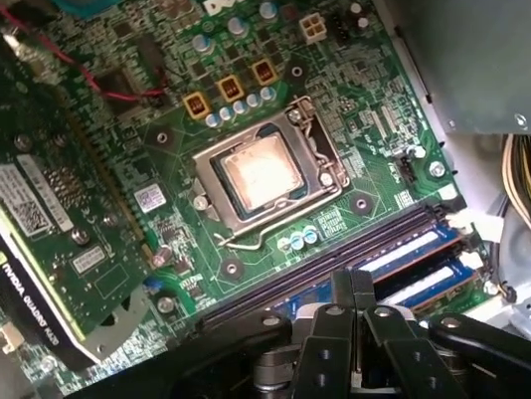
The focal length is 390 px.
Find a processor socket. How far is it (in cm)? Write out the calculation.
Location: (278, 169)
Edge pixels: (209, 202), (331, 141)
Apparent span = √((331 - 209)² + (202 - 141)²) = 136 px
True span ≈ 6.8 cm
Depth = focal length · true span / apparent span = 390 · 6.8 / 136 = 19.5 cm
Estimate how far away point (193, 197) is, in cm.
20.0
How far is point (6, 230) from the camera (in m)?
0.13
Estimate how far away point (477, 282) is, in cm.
21.4
